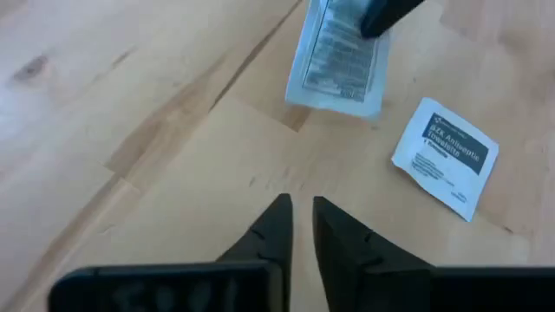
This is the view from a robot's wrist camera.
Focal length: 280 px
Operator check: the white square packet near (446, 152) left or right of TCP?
Right
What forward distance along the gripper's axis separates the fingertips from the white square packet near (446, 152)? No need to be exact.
0.05 m
